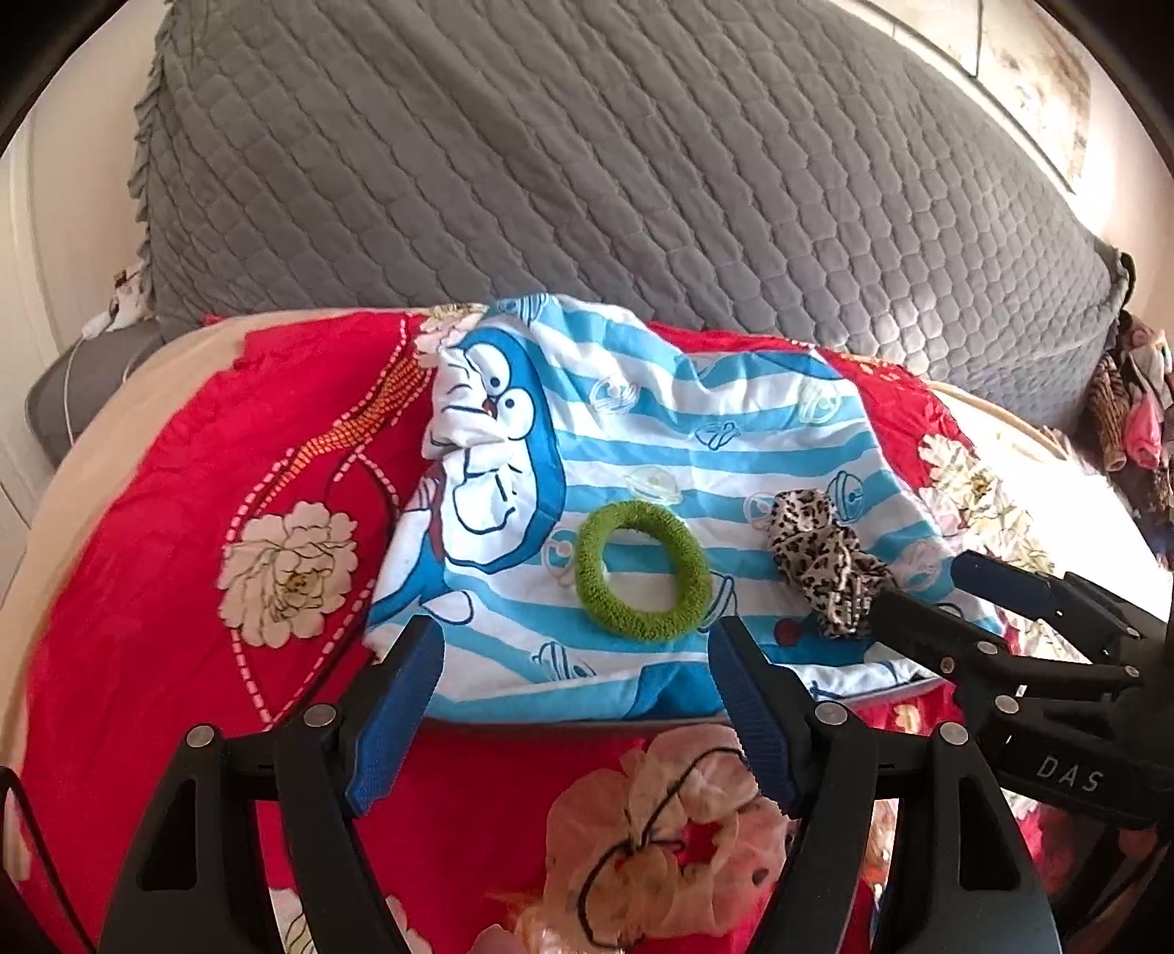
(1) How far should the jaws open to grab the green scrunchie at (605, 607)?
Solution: 6.9cm
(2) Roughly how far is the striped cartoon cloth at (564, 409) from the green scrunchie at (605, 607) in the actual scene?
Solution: 14.3cm
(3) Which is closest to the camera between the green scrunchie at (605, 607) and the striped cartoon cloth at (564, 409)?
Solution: The green scrunchie
